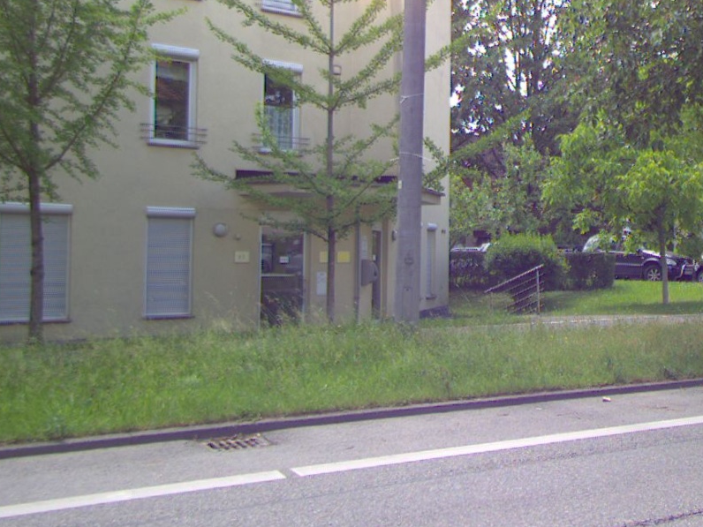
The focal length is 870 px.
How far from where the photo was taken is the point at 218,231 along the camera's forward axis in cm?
1828

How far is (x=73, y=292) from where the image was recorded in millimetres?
17084

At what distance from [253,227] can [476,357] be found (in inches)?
383

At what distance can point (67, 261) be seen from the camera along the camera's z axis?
1702 cm

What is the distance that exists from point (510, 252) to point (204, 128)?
1002cm

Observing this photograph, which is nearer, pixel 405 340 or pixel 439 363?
pixel 439 363

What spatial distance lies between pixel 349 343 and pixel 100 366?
266 centimetres

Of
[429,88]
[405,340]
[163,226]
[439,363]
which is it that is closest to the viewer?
[439,363]

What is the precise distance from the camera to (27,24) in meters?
13.7

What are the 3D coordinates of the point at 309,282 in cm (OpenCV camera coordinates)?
(-84, 39, 1923)

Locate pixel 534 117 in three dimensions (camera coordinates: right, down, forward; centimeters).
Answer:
(872, -664, 4027)

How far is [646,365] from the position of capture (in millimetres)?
9709

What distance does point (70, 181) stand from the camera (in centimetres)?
1697

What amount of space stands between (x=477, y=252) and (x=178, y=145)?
49.8ft

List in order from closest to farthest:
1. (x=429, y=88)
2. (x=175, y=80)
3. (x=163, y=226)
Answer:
1. (x=163, y=226)
2. (x=175, y=80)
3. (x=429, y=88)

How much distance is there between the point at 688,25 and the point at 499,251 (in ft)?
45.2

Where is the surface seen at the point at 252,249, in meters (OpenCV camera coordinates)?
(-1.98, -0.29, 18.61)

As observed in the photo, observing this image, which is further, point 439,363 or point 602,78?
point 602,78

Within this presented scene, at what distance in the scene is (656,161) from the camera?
17.2 m

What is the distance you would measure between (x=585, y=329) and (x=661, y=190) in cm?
665

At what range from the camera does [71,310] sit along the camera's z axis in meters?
17.1

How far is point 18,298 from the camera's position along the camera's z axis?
1677 centimetres

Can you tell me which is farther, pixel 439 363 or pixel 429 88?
pixel 429 88
